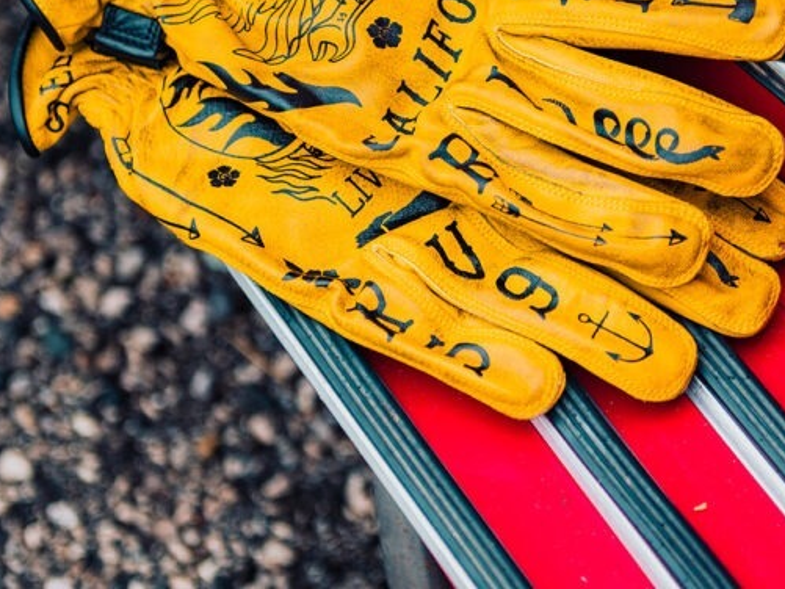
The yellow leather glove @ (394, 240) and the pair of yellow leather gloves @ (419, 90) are 2 inches apart.
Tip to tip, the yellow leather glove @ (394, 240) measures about 10 inches.
